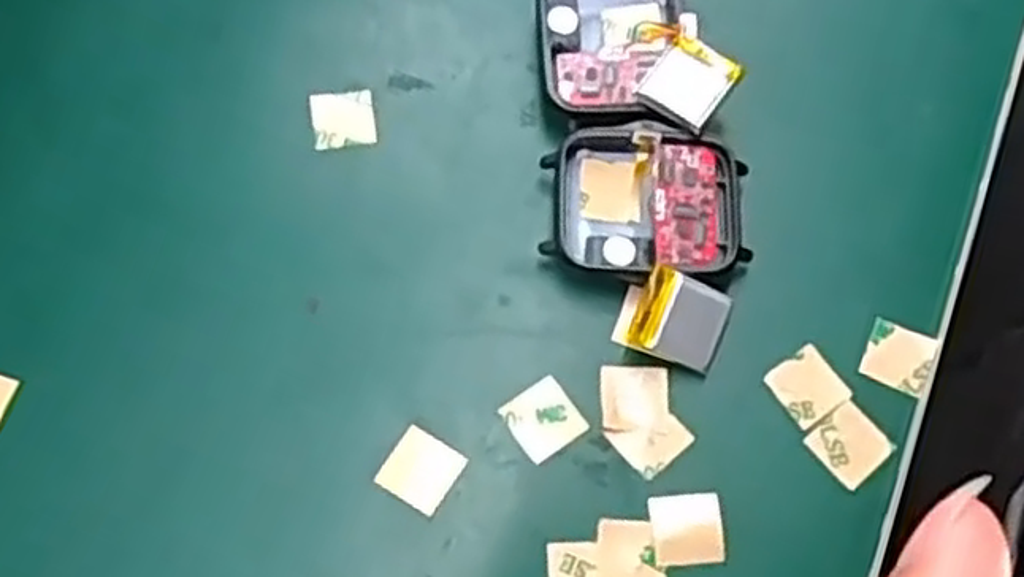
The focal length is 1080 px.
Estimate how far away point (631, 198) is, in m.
0.25
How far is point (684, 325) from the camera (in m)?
0.24
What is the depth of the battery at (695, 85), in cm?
26.1
